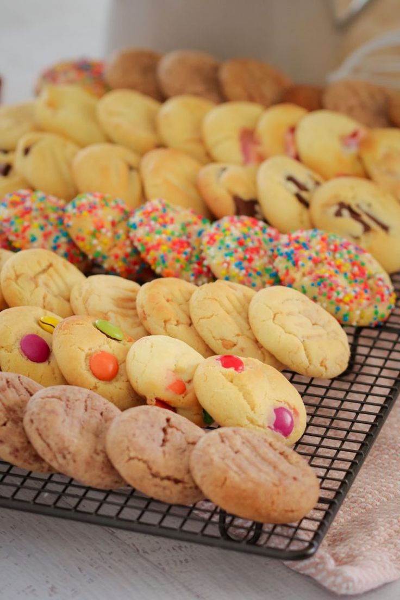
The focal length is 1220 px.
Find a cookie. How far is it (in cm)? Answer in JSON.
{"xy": [254, 476], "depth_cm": 49.3}
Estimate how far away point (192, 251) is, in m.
0.695
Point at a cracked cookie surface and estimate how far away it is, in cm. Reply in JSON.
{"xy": [155, 453], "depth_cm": 50.3}
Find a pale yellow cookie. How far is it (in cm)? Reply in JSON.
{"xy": [299, 332], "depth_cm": 60.3}
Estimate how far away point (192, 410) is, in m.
0.566
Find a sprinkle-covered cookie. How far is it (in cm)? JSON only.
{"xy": [336, 276], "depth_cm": 66.9}
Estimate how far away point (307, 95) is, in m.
0.859
